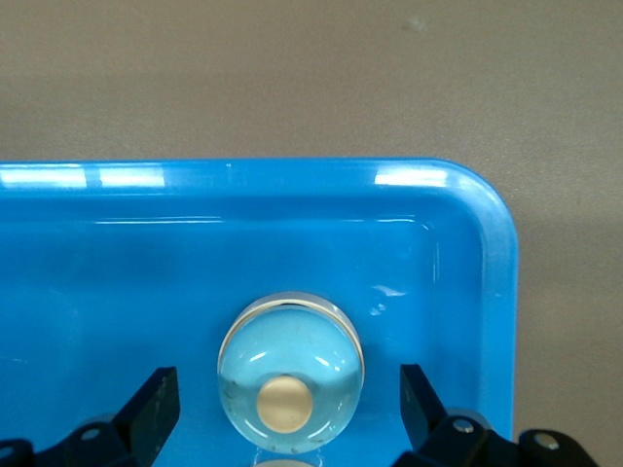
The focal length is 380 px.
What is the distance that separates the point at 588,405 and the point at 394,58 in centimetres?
18.5

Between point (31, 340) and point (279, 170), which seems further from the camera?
point (31, 340)

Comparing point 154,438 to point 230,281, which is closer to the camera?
point 154,438

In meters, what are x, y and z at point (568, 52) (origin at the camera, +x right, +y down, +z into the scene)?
(0.113, -0.081, 0.166)

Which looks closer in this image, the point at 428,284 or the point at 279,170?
the point at 279,170

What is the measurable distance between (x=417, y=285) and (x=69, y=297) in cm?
16.0

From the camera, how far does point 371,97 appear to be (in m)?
0.168

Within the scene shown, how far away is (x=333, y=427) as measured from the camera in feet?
0.465

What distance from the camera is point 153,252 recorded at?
0.171m

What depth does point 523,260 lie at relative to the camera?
0.565 feet

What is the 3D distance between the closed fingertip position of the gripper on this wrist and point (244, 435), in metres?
0.030

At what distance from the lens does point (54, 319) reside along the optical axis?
0.174m

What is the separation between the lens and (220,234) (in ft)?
0.559

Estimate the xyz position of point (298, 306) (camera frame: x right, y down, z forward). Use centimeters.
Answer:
(-0.6, 3.0, 15.6)

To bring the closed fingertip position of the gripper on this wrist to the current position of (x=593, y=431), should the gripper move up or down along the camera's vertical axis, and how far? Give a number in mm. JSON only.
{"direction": "down", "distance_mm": 34}

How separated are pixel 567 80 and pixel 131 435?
0.219 meters

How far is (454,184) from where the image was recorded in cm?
13.9

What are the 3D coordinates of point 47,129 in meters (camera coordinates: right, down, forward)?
(-0.122, -0.048, 0.170)

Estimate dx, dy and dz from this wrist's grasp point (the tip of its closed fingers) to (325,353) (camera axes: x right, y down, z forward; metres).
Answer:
(0.015, -0.016, -0.024)

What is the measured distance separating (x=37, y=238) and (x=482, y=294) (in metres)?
0.194

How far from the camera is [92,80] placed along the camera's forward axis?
169 millimetres

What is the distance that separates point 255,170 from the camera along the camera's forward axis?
0.138 m

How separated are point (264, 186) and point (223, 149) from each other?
4.3 cm

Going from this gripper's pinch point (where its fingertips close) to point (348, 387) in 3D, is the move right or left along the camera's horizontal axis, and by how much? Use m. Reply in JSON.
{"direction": "right", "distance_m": 0.024}

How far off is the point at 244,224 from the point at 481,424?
117 millimetres
